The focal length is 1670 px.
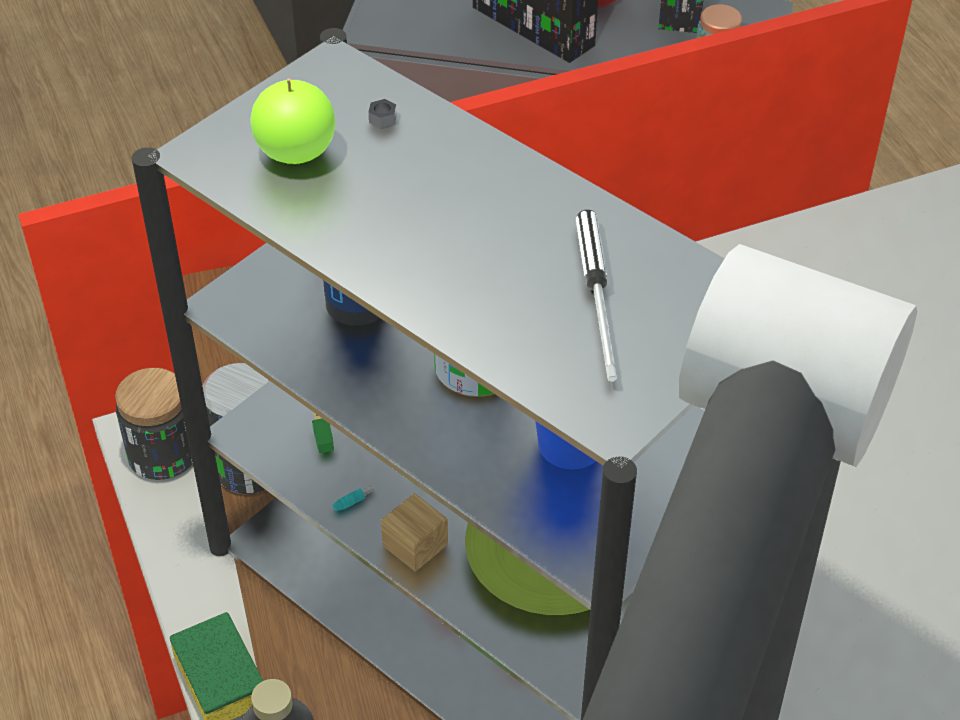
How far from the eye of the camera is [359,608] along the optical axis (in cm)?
150.4

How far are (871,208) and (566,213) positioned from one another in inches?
31.77

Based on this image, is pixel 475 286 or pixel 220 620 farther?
pixel 220 620

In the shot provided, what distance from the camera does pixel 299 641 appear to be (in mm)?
1488

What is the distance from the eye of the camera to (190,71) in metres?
3.422

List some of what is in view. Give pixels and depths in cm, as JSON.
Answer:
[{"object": "block", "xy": [414, 532], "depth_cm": 132.0}, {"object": "screwdriver", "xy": [596, 278], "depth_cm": 110.3}]

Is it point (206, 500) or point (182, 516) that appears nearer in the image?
point (206, 500)

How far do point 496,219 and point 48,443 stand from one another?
176.9cm

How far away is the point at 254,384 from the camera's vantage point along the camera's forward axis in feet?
5.021

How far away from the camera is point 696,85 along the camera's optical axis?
6.329 feet

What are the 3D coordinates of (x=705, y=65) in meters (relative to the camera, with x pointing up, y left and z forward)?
(0.337, -0.258, 1.912)

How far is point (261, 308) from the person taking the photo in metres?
1.320

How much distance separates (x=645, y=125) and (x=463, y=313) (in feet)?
2.954

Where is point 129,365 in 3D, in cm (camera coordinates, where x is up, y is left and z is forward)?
(-0.6, 39.6, 188.9)

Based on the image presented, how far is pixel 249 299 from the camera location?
4.354 ft

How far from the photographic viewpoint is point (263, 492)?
1.600 metres

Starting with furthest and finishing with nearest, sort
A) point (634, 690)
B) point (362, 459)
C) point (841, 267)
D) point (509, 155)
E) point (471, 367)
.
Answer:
point (841, 267)
point (362, 459)
point (509, 155)
point (471, 367)
point (634, 690)

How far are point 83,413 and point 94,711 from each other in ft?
2.241
